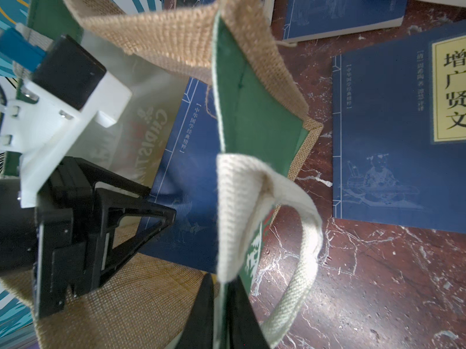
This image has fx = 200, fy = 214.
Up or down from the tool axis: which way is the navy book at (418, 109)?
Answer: up
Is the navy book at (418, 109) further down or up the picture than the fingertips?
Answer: up
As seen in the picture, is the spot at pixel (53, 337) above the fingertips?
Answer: no
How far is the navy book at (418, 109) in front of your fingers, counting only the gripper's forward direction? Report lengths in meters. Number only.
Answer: 0.143
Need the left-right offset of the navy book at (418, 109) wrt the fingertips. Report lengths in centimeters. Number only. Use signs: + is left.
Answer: -19.9
